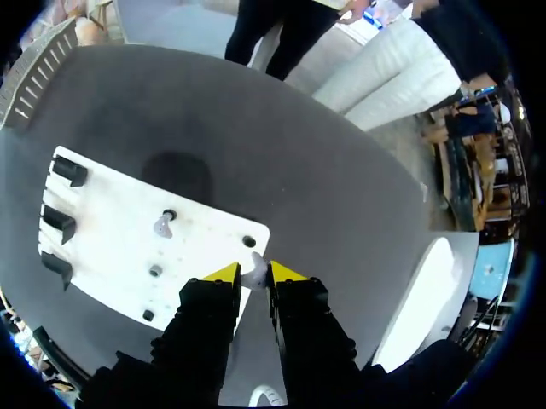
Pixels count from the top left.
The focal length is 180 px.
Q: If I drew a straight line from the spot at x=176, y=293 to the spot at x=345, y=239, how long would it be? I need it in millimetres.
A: Approximately 209 mm.
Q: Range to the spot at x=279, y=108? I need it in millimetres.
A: Approximately 196 mm.
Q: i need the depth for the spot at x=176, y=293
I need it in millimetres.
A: Approximately 151 mm.
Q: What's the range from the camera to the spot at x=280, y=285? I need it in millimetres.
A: Approximately 86 mm.
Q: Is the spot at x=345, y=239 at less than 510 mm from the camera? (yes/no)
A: Yes.
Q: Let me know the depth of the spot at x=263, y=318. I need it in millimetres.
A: Approximately 180 mm.
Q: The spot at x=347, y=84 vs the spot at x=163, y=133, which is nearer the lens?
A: The spot at x=163, y=133.
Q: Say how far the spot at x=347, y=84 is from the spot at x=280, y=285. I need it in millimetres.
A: Approximately 775 mm.
